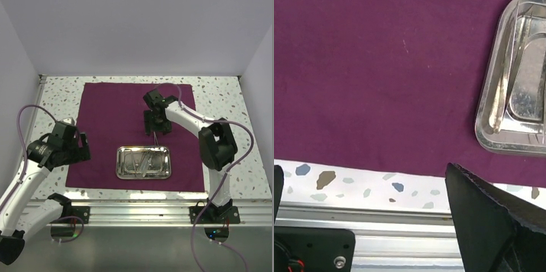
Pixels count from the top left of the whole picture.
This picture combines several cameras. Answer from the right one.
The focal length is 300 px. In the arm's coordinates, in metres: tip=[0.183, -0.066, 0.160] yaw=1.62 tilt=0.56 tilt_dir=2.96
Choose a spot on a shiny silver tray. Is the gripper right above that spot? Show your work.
Shiny silver tray: pixel (485, 124)
Spot straight below the gripper: (348, 99)
Gap right in the image ≈ 0.144 m
Gap up in the image ≈ -0.030 m
Image right, in the arm's axes = (cos(yaw), sin(yaw)) = (cos(1.62), sin(1.62)) = (-0.049, 0.999)
Image up, in the arm's axes = (-sin(yaw), cos(yaw)) = (-0.999, -0.049)
Move = gap right · image right + gap up · image up = 0.144 · (-0.049, 0.999) + (-0.030) · (-0.999, -0.049) = (0.023, 0.145) m
Goal = tip + move = (0.183, -0.066) + (0.023, 0.145) = (0.206, 0.079) m
Distance to move = √(0.023² + 0.145²) = 0.147 m
Lined up (within 0.02 m)? 0.147 ≥ 0.02, so no
